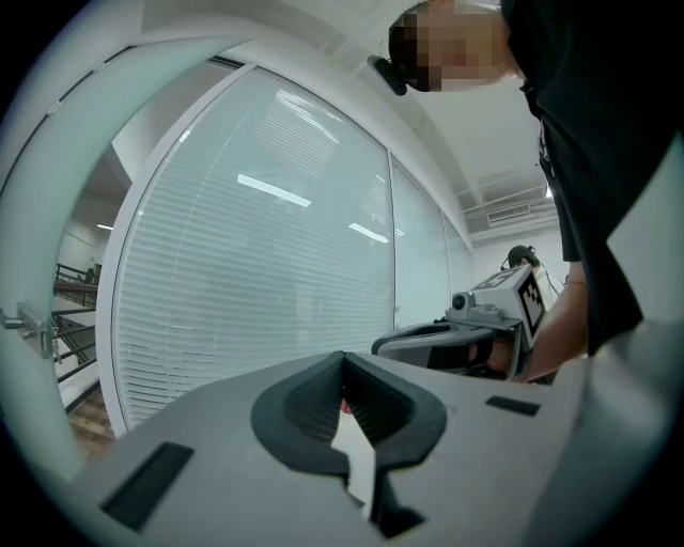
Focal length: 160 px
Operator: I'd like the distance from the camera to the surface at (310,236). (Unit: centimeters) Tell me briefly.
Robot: About 60.6 centimetres.
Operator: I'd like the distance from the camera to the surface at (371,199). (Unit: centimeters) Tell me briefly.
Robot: About 87.4 centimetres.
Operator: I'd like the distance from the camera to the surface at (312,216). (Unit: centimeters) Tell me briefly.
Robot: About 62.2 centimetres.
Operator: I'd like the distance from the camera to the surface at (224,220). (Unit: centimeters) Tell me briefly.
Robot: About 42.4 centimetres.
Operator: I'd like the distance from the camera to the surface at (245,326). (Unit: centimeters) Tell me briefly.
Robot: About 43.1 centimetres.
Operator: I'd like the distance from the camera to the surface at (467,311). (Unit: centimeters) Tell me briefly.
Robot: About 14.9 centimetres.
